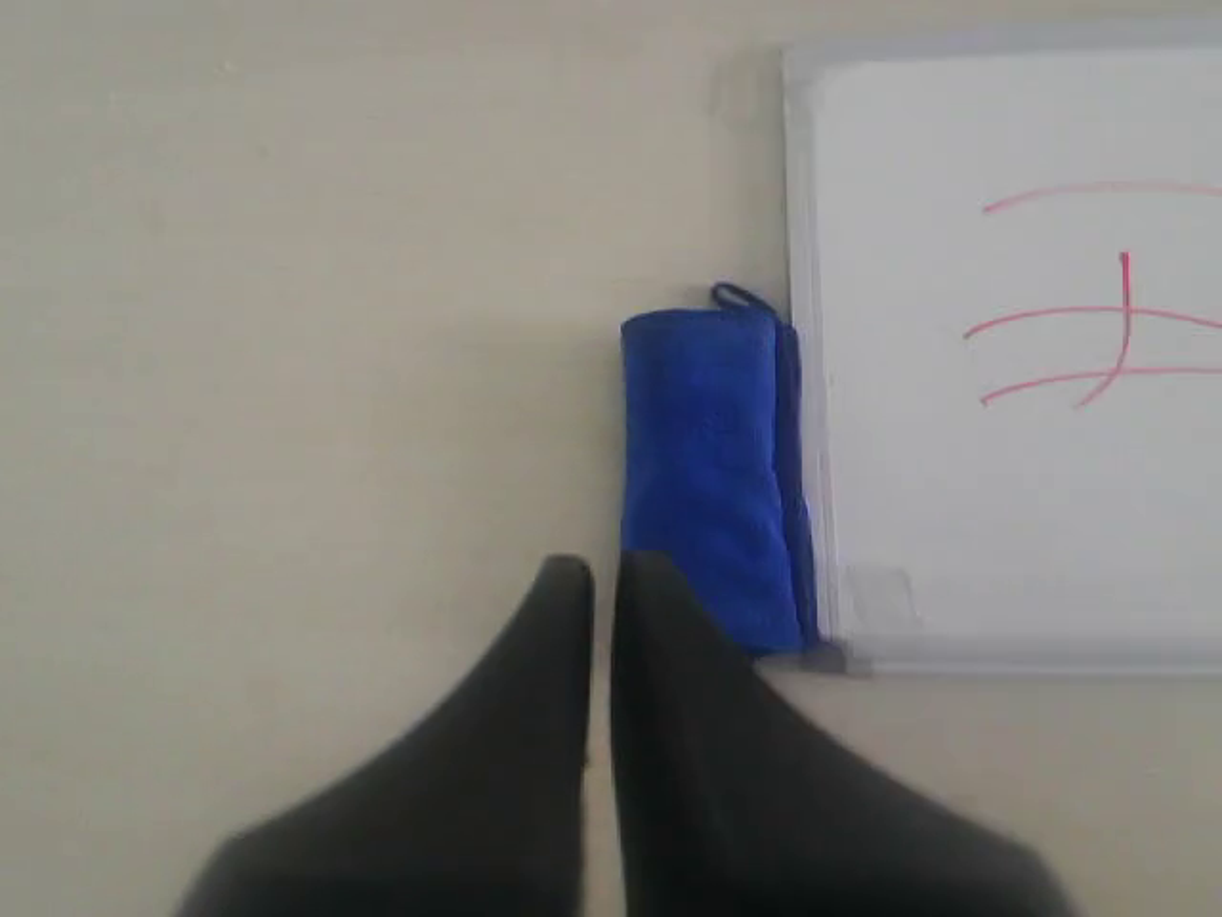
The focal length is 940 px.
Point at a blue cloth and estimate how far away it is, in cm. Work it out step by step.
Pixel: (705, 476)
Opposite edges: (625, 479), (800, 465)
Apparent size = √((800 − 625)² + (479 − 465)²) = 176 px
True size ≈ 7.4 cm
Depth = focal length × true size / apparent size = 940 × 7.4 / 176 = 39.5 cm
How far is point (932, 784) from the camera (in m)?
0.386
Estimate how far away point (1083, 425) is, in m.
0.405
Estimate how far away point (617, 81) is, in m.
0.478
